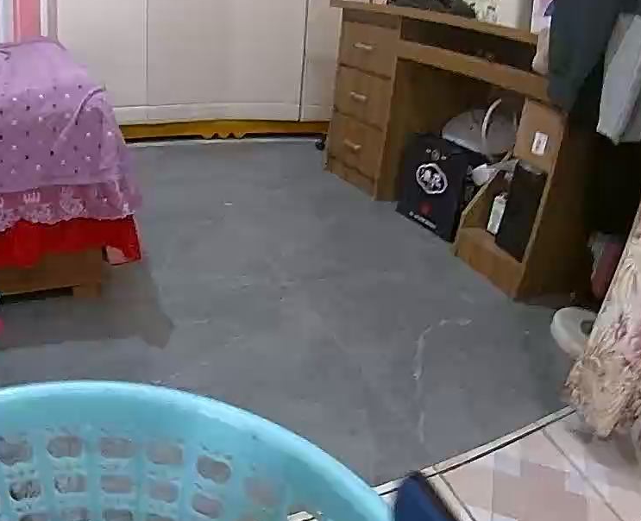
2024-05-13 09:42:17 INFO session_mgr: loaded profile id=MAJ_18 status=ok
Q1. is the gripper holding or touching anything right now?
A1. I can't see it holding anything, and no gripper fingers are clearly visible in the frame.

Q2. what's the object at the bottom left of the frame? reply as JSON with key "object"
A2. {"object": "light blue plastic basket"}

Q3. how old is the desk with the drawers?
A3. Can't tell the desk's age from a photo.

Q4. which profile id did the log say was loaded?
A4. MAJ_18

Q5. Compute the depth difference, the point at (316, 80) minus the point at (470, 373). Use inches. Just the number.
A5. 60.7

